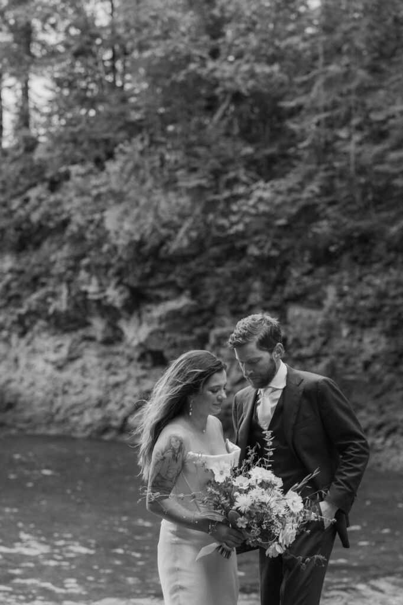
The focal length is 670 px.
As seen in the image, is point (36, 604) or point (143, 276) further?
point (143, 276)

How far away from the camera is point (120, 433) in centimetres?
1426

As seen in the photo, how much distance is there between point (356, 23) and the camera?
13.3 meters

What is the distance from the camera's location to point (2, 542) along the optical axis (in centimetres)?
791

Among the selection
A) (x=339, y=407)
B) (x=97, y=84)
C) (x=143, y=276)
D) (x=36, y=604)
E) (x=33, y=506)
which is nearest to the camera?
(x=339, y=407)

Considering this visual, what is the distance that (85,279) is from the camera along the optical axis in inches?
611

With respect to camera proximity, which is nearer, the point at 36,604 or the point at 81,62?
the point at 36,604

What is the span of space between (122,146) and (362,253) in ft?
19.5

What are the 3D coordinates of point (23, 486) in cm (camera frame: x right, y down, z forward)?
(-280, 290, 1062)

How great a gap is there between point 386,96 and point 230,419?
22.1ft

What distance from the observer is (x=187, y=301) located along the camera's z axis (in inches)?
551

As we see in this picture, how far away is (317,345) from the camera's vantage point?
12.7 m

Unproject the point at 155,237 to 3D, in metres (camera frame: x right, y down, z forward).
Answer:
(-0.99, -1.39, 14.38)

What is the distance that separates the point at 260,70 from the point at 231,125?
1.66 meters

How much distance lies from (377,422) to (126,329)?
19.2 feet

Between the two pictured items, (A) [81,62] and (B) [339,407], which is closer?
(B) [339,407]

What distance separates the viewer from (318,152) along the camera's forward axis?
13758 mm

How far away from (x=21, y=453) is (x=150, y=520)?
4795mm

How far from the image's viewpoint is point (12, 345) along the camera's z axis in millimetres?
16266

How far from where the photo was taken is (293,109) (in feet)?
50.4

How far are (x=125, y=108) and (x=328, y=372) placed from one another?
27.1 ft

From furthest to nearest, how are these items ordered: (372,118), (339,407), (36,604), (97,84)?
(97,84)
(372,118)
(36,604)
(339,407)

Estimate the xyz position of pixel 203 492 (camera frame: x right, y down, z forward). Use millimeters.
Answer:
(11, 981, 3475)
